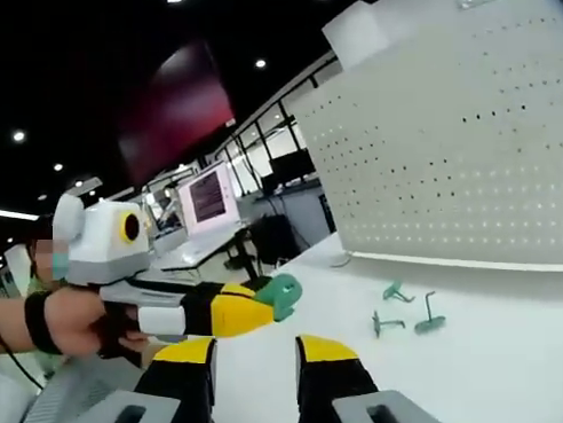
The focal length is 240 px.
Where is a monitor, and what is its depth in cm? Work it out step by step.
Pixel: (207, 194)
Edges: (200, 173), (215, 227)
Size in pixels = √((215 − 200)² + (227 − 173)²) = 56 px
Real size ≈ 21.7 cm
Distance from the camera = focal length × real size / size in pixels = 240 × 21.7 / 56 = 93.0 cm
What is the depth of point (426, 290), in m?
0.299
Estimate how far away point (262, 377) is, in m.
0.284
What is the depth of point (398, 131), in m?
0.318
